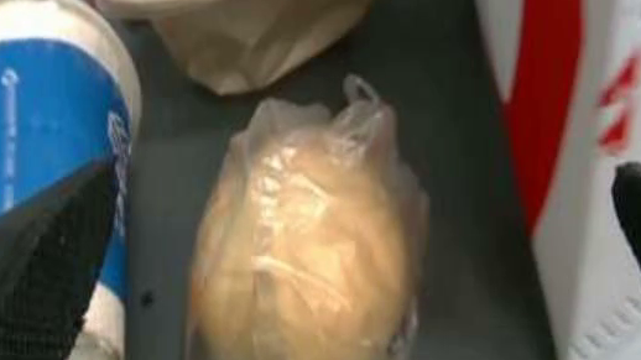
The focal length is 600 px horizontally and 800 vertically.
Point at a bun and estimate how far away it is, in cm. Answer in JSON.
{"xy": [300, 264], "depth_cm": 18.2}
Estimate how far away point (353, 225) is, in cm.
18.9
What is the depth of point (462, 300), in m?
0.228
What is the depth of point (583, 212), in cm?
16.9
